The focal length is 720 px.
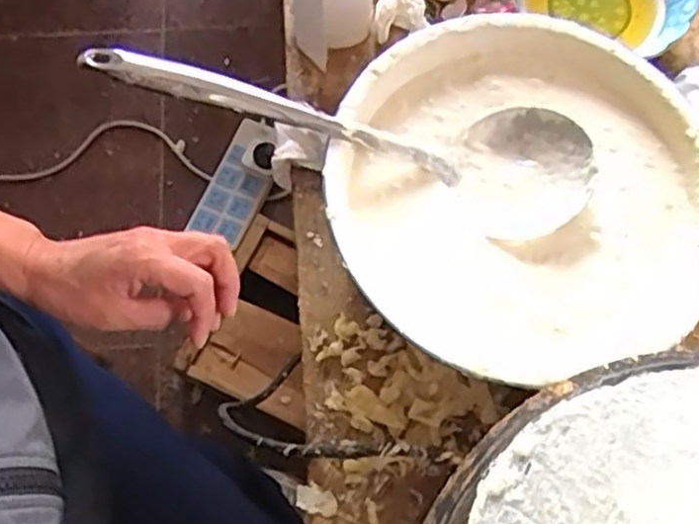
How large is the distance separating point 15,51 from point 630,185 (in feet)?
3.49

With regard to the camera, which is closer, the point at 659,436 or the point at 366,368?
the point at 659,436

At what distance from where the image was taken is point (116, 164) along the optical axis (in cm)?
116.2

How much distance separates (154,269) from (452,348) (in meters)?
0.20

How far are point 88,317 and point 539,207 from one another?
0.33m

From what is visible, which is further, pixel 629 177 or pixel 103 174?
pixel 103 174

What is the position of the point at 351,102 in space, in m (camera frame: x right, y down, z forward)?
(0.001, -0.121, 0.546)

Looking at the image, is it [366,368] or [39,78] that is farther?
[39,78]

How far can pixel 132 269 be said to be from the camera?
409 millimetres

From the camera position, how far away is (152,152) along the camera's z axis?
1.16m

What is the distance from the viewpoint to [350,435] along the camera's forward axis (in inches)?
21.96

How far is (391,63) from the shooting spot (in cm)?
55.0

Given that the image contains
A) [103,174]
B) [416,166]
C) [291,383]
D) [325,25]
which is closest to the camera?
[416,166]

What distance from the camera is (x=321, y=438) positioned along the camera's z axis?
0.56 m

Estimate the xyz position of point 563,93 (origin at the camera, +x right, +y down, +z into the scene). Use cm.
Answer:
(17.2, -13.6, 58.4)

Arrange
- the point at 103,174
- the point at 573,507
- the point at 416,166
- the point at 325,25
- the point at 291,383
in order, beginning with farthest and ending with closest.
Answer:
1. the point at 103,174
2. the point at 291,383
3. the point at 325,25
4. the point at 416,166
5. the point at 573,507

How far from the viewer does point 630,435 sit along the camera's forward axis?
0.42 m

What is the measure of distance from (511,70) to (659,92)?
0.12 metres

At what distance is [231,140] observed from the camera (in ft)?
3.70

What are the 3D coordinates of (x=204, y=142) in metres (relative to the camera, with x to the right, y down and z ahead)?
(-0.233, -0.191, 1.145)

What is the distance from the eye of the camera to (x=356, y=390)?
0.56m

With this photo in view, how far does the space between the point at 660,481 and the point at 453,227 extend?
225 millimetres

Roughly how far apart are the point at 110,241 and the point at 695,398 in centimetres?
35.9
